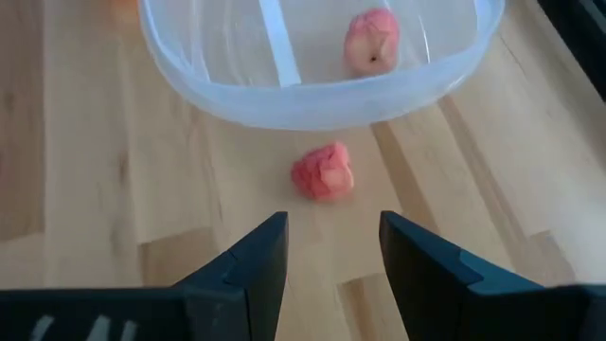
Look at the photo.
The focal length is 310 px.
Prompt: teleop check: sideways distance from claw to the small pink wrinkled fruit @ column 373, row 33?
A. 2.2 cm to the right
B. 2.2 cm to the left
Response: A

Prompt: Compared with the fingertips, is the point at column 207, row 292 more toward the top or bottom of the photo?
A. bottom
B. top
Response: A

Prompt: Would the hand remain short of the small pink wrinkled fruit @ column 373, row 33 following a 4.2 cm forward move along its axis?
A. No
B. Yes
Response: B

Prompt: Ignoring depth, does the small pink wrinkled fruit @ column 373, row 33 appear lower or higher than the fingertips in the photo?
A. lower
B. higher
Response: B

